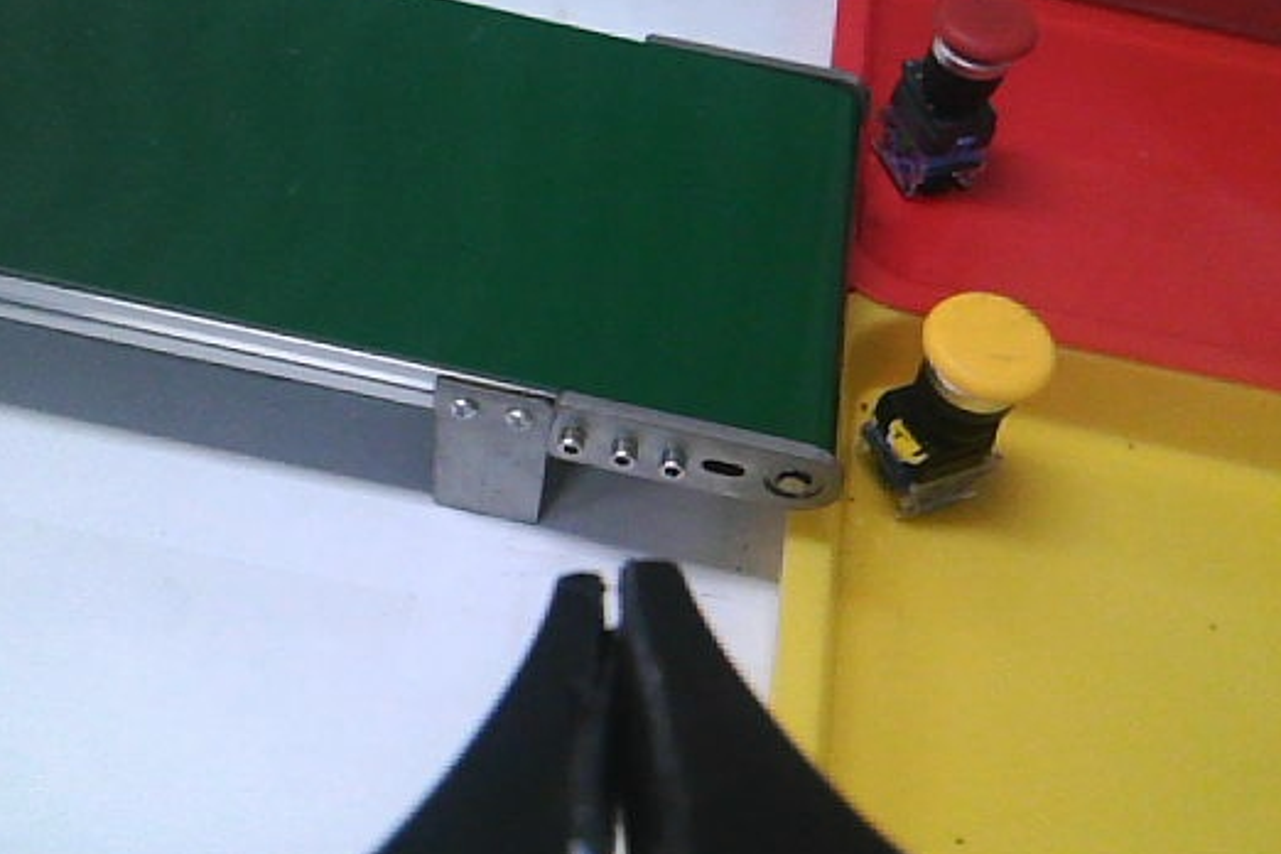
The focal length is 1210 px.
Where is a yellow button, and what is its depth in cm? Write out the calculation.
Location: (987, 347)
Edges: (966, 293), (1013, 404)
Span in pixels = √((1013 − 966)² + (404 − 293)²) = 121 px
Physical span ≈ 3.6 cm
Depth = focal length × physical span ÷ span in pixels = 1210 × 3.6 ÷ 121 = 36.0 cm
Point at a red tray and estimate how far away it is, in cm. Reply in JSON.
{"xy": [1188, 195], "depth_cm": 49.9}
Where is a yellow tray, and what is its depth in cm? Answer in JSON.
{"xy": [1105, 685], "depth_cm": 36.6}
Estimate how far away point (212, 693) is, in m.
0.34
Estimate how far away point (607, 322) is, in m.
0.34
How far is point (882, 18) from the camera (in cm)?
54.6
